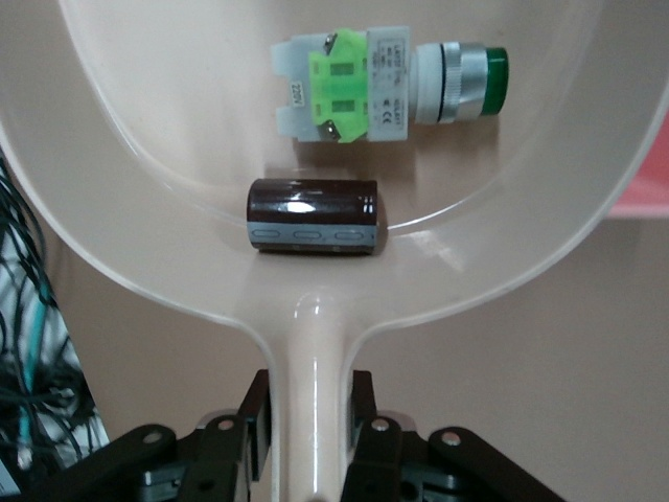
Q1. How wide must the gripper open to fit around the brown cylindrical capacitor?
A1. Something like 2.9 cm.

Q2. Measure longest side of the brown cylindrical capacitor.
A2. around 5.1 cm

